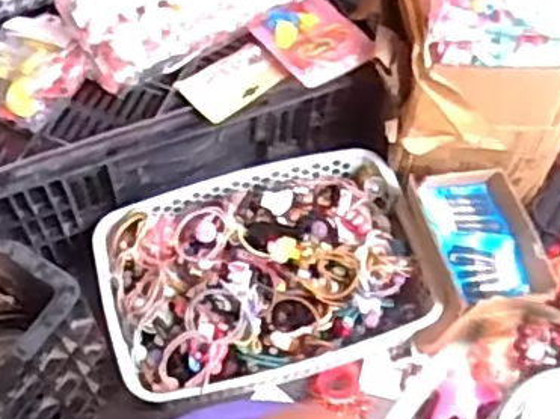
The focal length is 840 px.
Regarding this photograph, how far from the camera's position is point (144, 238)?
0.78m

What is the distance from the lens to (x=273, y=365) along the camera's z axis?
29.72 inches

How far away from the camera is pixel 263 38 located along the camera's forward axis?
2.566 feet

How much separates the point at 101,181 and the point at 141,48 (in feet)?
0.47

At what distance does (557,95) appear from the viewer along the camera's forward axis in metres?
0.71

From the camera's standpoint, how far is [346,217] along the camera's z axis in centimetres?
80.3

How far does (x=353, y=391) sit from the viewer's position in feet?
2.69

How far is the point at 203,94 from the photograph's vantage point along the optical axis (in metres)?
0.75

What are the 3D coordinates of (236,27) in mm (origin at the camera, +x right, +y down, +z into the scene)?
(-40, -162, 749)

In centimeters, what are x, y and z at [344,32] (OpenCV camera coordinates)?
(5.7, -15.9, 76.2)

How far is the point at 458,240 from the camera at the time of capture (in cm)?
77.1

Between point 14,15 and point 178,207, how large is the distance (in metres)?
0.24

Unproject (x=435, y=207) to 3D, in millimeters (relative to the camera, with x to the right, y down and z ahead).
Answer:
(141, -2, 787)

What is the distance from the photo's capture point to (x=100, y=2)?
70.2 cm

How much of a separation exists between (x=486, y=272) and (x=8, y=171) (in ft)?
1.42

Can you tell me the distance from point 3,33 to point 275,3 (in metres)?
0.25

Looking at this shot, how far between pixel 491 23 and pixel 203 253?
1.044ft

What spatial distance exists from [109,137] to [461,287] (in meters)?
0.33
